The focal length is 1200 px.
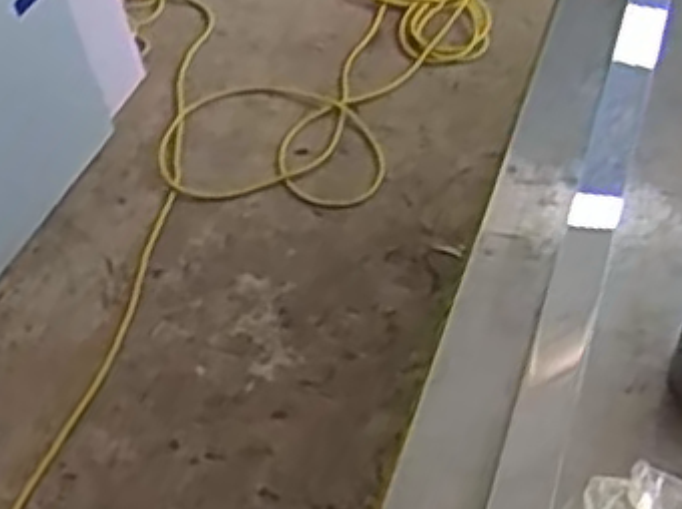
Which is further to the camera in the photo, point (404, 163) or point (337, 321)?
point (404, 163)

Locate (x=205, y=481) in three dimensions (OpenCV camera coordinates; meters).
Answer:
(-0.158, 0.267, 1.423)

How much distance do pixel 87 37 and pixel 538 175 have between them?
1.179 meters

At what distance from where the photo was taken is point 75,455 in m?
1.430

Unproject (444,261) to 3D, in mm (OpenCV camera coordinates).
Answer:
(145, 10, 1689)

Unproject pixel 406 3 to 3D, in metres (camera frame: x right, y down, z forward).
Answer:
(0.118, -0.456, 2.178)

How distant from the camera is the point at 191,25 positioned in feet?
6.888

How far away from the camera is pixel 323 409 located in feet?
4.904

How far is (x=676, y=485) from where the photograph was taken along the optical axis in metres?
0.416

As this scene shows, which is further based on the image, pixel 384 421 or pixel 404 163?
pixel 404 163

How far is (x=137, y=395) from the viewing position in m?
1.492

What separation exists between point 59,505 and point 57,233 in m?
0.468

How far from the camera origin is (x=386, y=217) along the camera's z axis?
5.744 feet

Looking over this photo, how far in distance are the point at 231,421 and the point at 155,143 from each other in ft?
1.743

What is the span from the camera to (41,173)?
1626 mm

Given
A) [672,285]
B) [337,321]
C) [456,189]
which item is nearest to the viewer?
[672,285]

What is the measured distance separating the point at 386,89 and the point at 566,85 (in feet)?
4.401

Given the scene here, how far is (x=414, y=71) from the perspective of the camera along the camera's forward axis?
6.786 ft

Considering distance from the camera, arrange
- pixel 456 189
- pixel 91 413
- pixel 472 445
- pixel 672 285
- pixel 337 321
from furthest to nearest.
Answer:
pixel 456 189, pixel 337 321, pixel 91 413, pixel 672 285, pixel 472 445

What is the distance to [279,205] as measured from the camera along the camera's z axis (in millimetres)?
1791

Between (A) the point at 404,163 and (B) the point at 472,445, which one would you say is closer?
(B) the point at 472,445

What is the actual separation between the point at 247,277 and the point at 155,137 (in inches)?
13.69

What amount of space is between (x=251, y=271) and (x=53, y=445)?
0.355 meters
